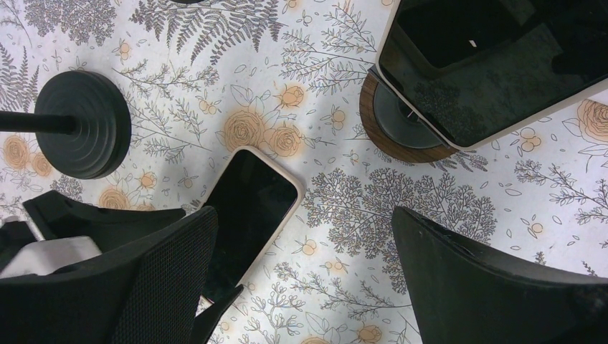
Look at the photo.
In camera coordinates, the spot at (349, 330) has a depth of 0.277 metres.
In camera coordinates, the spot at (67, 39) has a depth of 0.322 metres.
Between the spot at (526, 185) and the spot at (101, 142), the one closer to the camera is the spot at (526, 185).
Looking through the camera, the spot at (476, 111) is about 0.146 metres away.
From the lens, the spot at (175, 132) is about 0.302 metres away.
